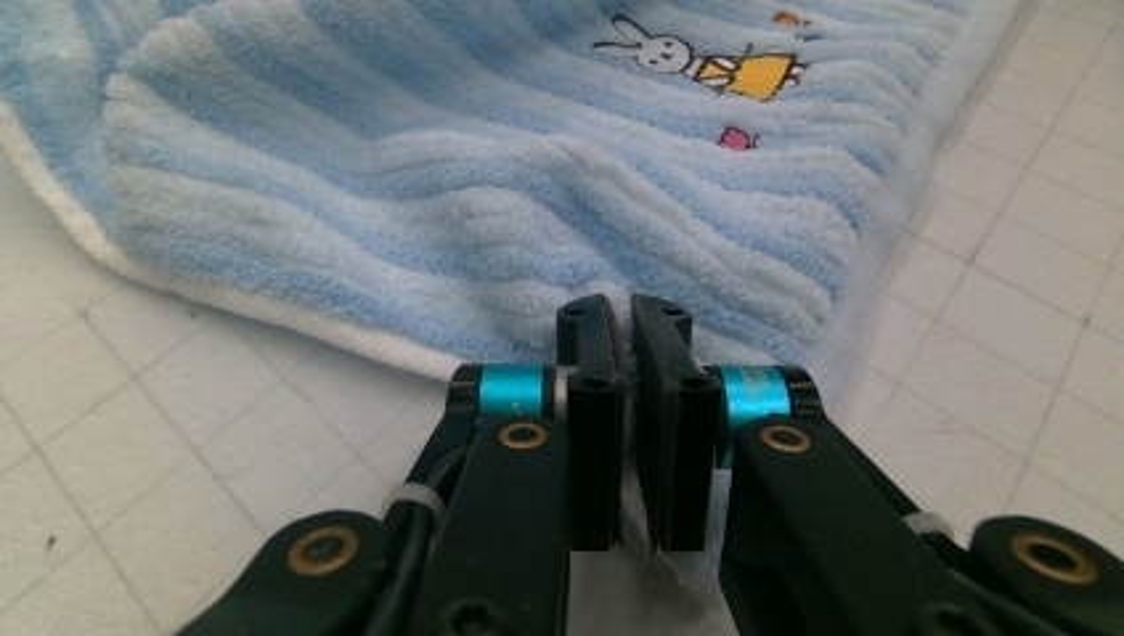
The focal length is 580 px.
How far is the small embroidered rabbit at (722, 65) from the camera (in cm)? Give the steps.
Actual size ≈ 5.2 cm
Edges: (617, 42), (796, 81)
Size in the image = √((796 − 617)² + (81 − 42)²) = 183 px
Depth = focal length × actual size / size in the image = 580 × 5.2 / 183 = 16.5 cm
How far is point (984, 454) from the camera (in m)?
0.108
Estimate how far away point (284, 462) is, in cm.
10.8
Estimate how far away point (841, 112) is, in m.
0.151
